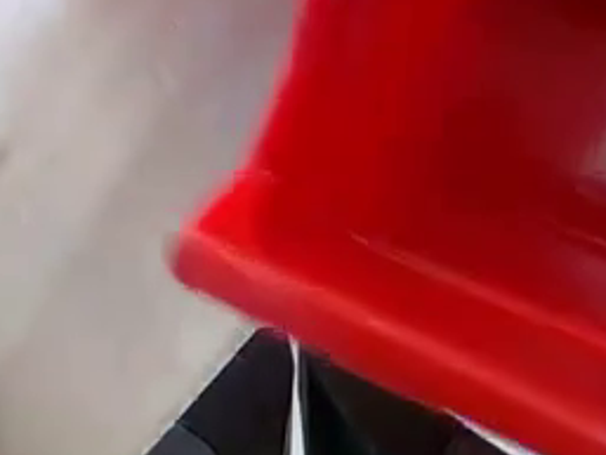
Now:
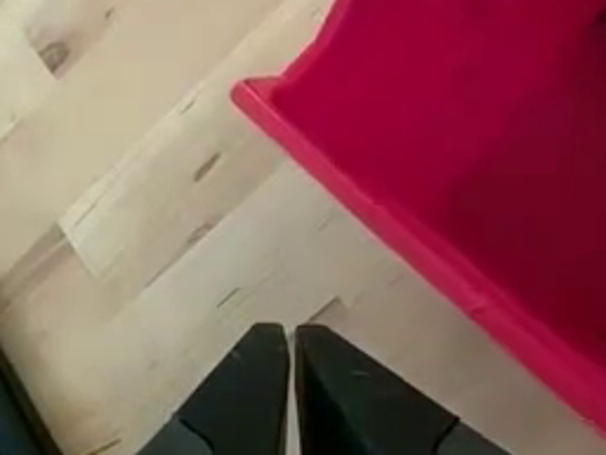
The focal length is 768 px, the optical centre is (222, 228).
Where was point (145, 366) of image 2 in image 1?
out of view
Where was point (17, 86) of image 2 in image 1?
out of view
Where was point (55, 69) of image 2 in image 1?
out of view
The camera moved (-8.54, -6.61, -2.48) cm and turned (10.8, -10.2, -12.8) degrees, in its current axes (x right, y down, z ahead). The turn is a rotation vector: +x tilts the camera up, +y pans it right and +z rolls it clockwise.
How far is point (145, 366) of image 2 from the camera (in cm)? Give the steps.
In image 1: out of view, so can't triangulate
Depth ≈ 26.5 cm
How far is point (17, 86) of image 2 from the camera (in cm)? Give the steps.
In image 1: out of view, so can't triangulate
Depth ≈ 31.2 cm
